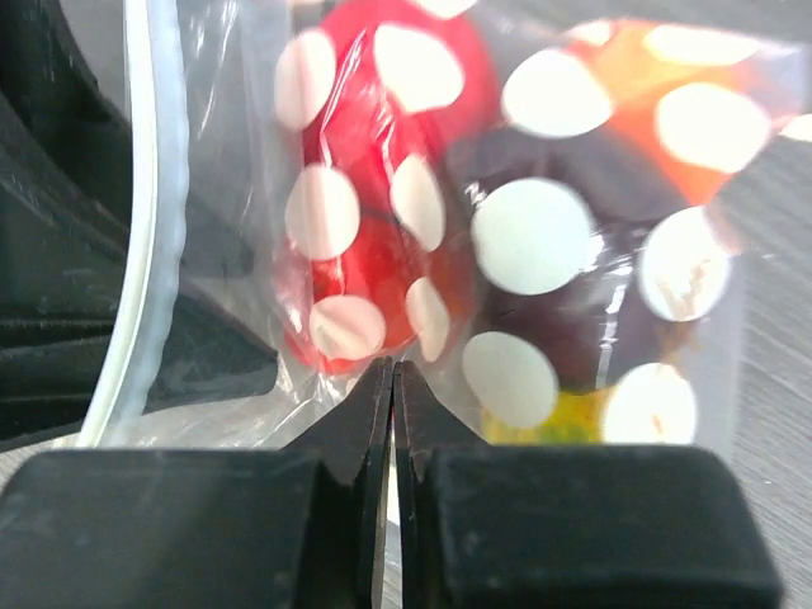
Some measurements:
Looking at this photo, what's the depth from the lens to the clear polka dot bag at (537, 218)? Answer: ~13.9 cm.
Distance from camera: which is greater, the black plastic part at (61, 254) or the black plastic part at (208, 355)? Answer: The black plastic part at (208, 355).
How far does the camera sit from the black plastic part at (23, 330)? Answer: ~11.0 cm.
